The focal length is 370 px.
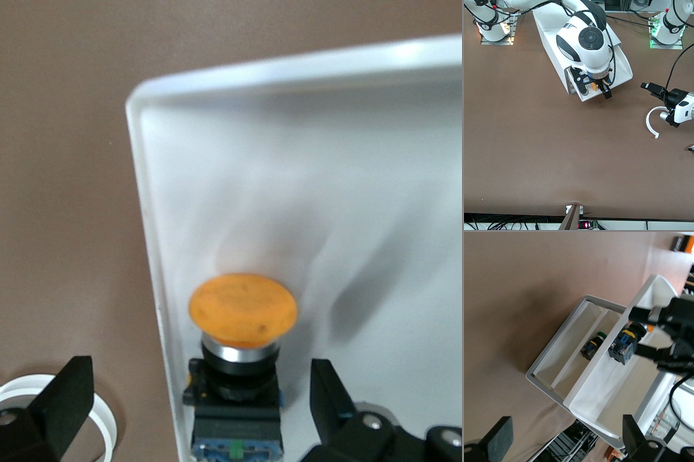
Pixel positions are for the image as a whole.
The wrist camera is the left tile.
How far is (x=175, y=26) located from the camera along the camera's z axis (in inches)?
12.38

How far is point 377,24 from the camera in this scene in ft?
1.02

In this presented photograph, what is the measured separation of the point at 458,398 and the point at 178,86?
0.20 m

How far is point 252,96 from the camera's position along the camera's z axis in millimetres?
139

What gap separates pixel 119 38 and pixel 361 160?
0.870ft

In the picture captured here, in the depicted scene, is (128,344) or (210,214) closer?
(210,214)

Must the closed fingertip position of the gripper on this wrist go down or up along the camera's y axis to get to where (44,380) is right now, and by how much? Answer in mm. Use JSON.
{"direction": "down", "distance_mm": 109}

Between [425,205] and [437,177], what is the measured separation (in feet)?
0.04

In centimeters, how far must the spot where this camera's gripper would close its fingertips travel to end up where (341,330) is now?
6.4

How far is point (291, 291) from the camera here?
0.16 metres

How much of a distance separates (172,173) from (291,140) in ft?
0.16

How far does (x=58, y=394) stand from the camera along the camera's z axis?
12.0 centimetres

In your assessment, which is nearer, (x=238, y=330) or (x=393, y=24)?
(x=238, y=330)

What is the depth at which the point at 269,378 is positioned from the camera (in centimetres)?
15.0

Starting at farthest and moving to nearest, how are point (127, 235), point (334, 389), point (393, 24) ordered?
point (127, 235) → point (393, 24) → point (334, 389)

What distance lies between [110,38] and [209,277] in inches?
10.25

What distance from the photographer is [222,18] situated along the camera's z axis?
31.2 cm

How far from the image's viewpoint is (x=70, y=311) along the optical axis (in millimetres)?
399

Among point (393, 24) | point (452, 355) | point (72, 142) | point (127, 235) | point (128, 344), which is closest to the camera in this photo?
point (452, 355)

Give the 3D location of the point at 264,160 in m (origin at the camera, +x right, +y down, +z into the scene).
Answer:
(0.013, -0.028, 0.146)

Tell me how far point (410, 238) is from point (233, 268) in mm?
75

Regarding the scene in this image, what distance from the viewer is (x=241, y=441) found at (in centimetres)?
14.4

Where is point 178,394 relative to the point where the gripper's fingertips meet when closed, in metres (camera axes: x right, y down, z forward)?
(-0.014, 0.021, 0.019)

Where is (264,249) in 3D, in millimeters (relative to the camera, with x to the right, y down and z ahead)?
(14, 7, 157)

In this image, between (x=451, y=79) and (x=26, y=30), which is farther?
(x=26, y=30)

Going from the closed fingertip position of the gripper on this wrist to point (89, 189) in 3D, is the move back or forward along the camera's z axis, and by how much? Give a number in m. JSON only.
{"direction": "forward", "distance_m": 0.195}

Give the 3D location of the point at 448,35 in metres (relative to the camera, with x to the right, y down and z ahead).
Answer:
(0.183, -0.166, 0.313)
